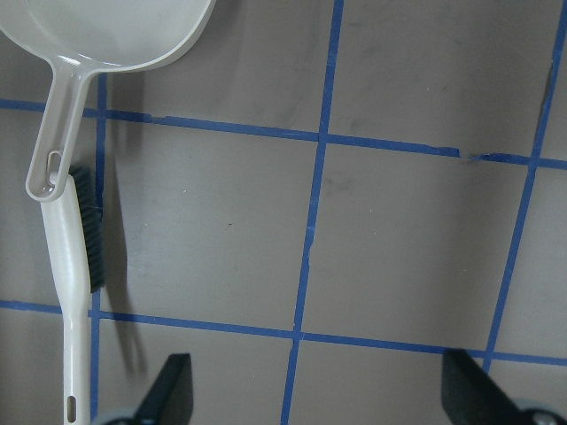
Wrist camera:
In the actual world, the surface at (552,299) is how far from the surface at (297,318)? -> around 30.5 centimeters
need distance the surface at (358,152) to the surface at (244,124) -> around 12.9 centimeters
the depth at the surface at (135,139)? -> around 45.3 centimeters
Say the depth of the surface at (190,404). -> around 14.1 centimeters
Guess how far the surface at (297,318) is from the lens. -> around 49.3 centimeters
